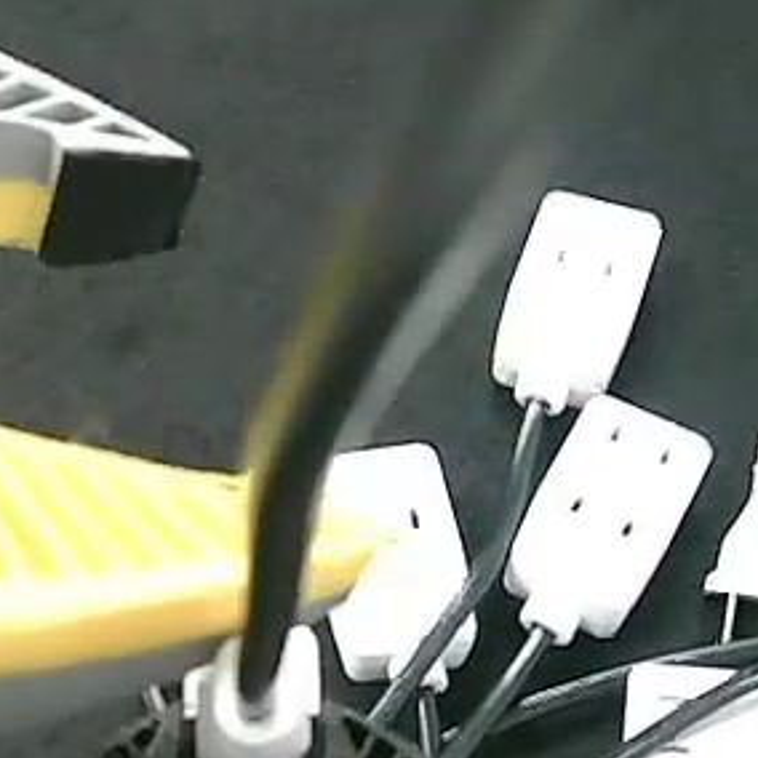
Estimate the white plug at x=580, y=281's real width, not how big it looks in the image. (Unit: mm) Reply in plain English.
The white plug at x=580, y=281 is approximately 31 mm in width.

